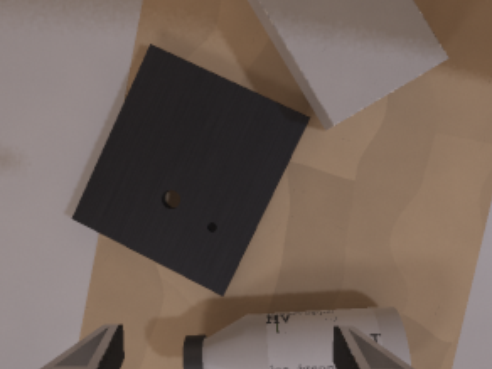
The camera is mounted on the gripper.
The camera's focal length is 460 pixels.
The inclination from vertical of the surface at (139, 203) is 90 degrees.
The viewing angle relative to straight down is 5 degrees.
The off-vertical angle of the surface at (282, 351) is 64 degrees.
